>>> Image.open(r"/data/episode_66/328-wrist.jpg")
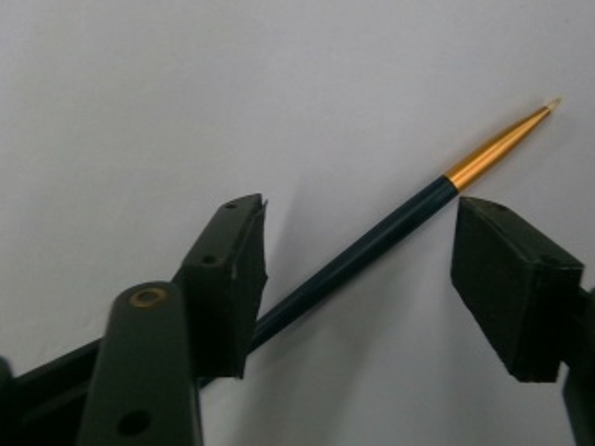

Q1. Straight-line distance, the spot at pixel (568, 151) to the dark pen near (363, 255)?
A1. 7.2cm

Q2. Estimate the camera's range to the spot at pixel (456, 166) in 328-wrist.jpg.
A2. 12.4cm

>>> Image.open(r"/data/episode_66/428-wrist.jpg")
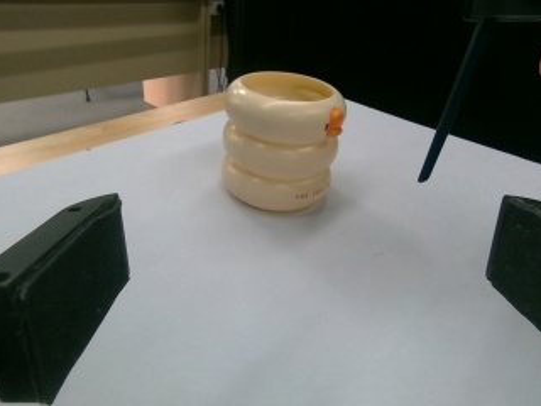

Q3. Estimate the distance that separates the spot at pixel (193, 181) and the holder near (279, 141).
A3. 11.1cm

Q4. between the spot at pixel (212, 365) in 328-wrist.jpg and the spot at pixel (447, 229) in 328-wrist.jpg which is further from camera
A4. the spot at pixel (447, 229) in 328-wrist.jpg

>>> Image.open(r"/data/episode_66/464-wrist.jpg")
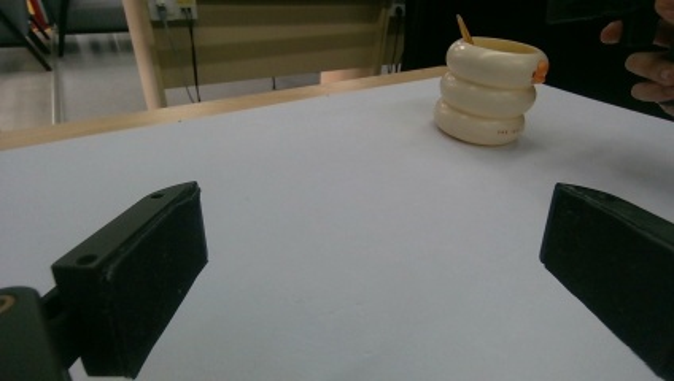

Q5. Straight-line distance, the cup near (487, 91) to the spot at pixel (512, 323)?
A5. 24.3cm

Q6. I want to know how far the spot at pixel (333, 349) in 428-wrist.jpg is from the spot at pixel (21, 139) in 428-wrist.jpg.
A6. 215.9cm

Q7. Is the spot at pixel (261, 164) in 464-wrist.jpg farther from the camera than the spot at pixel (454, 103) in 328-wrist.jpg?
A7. yes

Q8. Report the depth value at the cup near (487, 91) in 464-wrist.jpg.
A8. 35.4cm

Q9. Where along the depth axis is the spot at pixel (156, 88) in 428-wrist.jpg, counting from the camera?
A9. 232.8cm

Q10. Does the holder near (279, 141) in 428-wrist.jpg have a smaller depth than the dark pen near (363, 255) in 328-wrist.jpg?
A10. no

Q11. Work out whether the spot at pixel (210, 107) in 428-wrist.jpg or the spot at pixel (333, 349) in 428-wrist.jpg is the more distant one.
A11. the spot at pixel (210, 107) in 428-wrist.jpg

